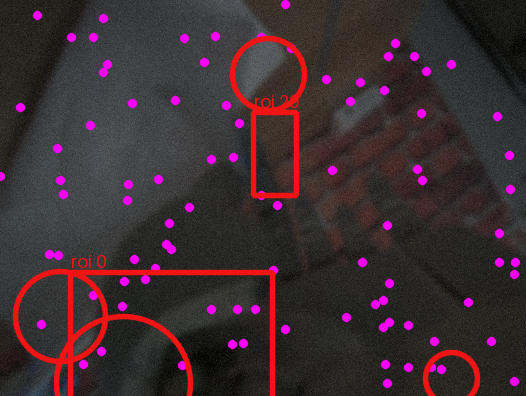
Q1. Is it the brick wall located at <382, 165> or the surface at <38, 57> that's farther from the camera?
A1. the brick wall located at <382, 165>

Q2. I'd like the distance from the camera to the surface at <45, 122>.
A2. 0.225 m

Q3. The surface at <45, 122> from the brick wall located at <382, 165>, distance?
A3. 0.690 m

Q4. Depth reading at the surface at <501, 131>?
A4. 1.280 m

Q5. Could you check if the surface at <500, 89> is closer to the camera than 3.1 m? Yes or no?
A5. yes

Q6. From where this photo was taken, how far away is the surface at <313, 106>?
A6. 0.520 m

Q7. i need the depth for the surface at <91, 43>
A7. 0.199 m

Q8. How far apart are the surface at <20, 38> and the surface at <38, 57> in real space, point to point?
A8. 0.014 m

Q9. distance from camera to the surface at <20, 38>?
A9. 0.175 m

